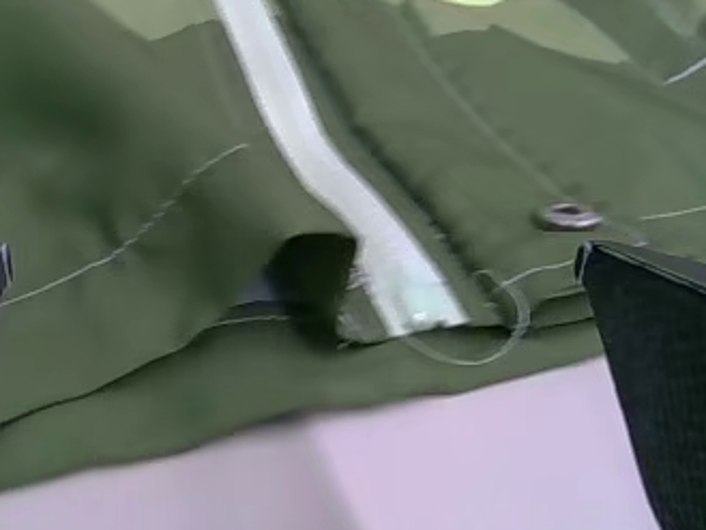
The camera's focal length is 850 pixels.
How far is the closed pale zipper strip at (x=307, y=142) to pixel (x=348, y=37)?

Around 5.4cm.

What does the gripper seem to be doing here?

It seems to be handling or getting ready to grasp a green garment laid on a pale surface.

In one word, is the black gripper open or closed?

Open

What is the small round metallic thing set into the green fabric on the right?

It looks like a metal snap or eyelet on the garment.

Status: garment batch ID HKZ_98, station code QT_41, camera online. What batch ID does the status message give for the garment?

HKZ_98

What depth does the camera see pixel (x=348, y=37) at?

Roughly 24.7cm.

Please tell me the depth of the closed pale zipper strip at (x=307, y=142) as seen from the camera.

About 20.8cm.

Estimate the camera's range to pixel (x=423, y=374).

I'd estimate 17.4cm.

